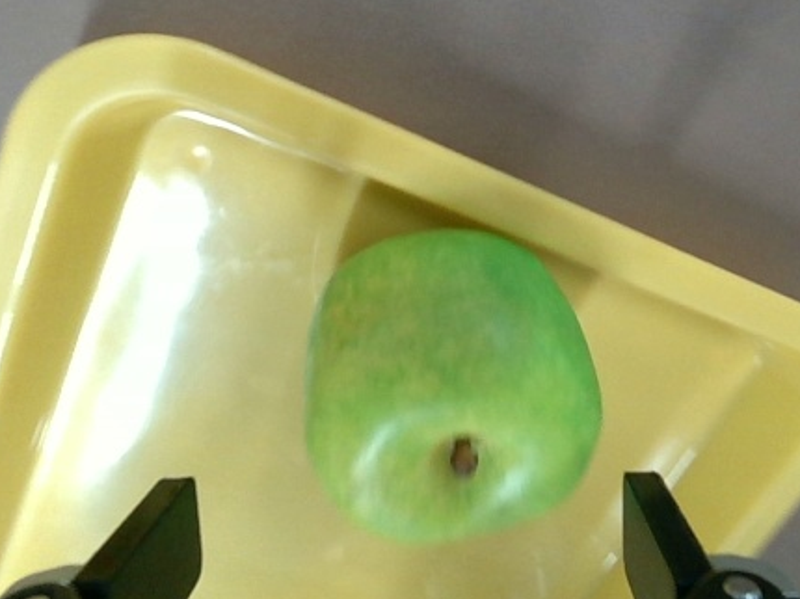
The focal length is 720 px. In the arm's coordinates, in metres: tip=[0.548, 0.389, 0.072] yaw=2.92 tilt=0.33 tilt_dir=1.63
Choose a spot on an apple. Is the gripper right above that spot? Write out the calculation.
Apple: at (453, 391)
Spot straight below the gripper: (410, 459)
Gap right in the picture ~ 0.010 m
Gap up in the picture ~ 0.018 m
Picture right, in the arm's axes = (cos(yaw), sin(yaw)) = (cos(2.92), sin(2.92)) = (-0.976, 0.220)
Picture up, in the arm's axes = (-sin(yaw), cos(yaw)) = (-0.220, -0.976)
Move = gap right * picture right + gap up * picture up = 0.010 * (-0.976, 0.220) + 0.018 * (-0.220, -0.976) = (-0.014, -0.015) m
New position = tip + move = (0.548, 0.389) + (-0.014, -0.015) = (0.534, 0.374) m
Length of the move = sqrt((-0.014)**2 + (-0.015)**2) = 0.021 m
Lined up (within 0.02 m)? 0.021 >= 0.02, so no
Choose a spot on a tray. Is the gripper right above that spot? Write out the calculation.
Tray: at (181, 196)
Spot straight below the gripper: (410, 459)
Gap right in the picture ~ -0.061 m
Gap up in the picture ~ 0.046 m
Picture right, in the arm's axes = (cos(yaw), sin(yaw)) = (cos(2.92), sin(2.92)) = (-0.976, 0.220)
Picture up, in the arm's axes = (-sin(yaw), cos(yaw)) = (-0.220, -0.976)
Move = gap right * picture right + gap up * picture up = -0.061 * (-0.976, 0.220) + 0.046 * (-0.220, -0.976) = (0.049, -0.058) m
New position = tip + move = (0.548, 0.389) + (0.049, -0.058) = (0.597, 0.331) m
Length of the move = sqrt(0.049**2 + (-0.058)**2) = 0.076 m
Lined up (within 0.02 m)? 0.076 >= 0.02, so no
